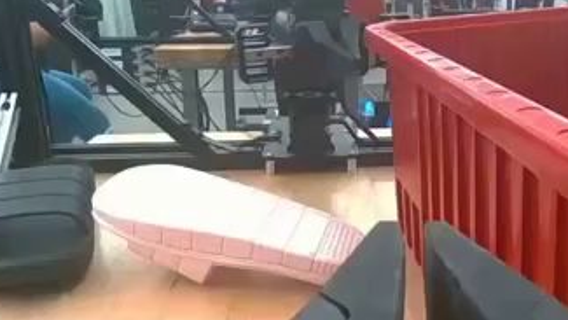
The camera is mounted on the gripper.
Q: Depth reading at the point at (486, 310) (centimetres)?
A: 7.0
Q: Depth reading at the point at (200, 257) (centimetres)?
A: 48.0
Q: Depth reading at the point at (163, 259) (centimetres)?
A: 49.2
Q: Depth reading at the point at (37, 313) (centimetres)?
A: 47.5
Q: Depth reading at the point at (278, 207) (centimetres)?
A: 52.7
